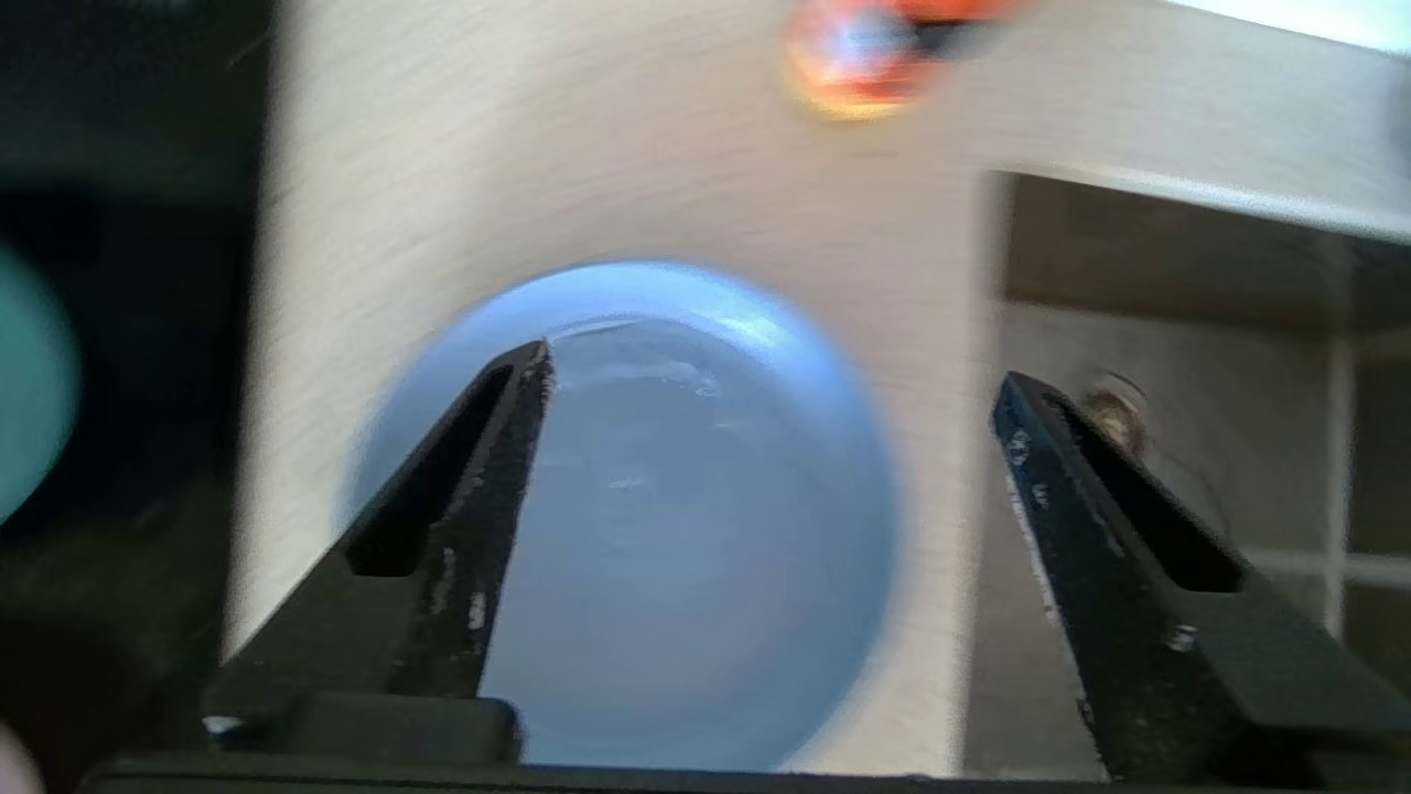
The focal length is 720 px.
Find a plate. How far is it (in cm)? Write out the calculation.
Pixel: (684, 529)
Edge pixels: (502, 293), (808, 740)
Size in the image = sqrt((808 - 502)^2 + (740 - 293)^2) = 542 px
Physical size ≈ 20.2 cm
Depth = focal length * physical size / size in the image = 720 * 20.2 / 542 = 26.8 cm
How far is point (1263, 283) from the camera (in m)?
0.513
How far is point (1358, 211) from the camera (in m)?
0.392
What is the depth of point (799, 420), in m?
0.300
